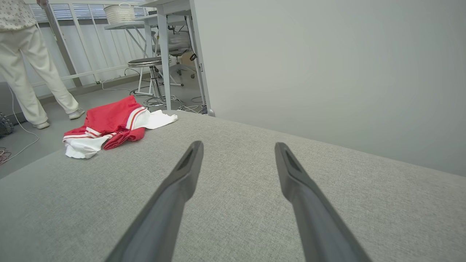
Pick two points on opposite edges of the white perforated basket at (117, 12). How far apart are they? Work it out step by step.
Real size ≈ 25.8 cm
Opposite edges: (106, 15), (133, 10)
Size in pixels = √((133 − 106)² + (15 − 10)²) = 27 px
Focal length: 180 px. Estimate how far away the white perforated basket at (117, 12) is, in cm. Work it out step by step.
Distance = focal length × real size ÷ size in pixels = 180 × 25.8 ÷ 27 = 172.0 cm
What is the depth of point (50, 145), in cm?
138.5
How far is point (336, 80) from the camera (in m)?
0.480
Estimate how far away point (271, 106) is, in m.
0.647
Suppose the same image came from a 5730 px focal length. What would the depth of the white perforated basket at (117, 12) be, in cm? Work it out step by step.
Distance = focal length × real size ÷ size in pixels = 5730 × 25.8 ÷ 27 = 5475.3 cm
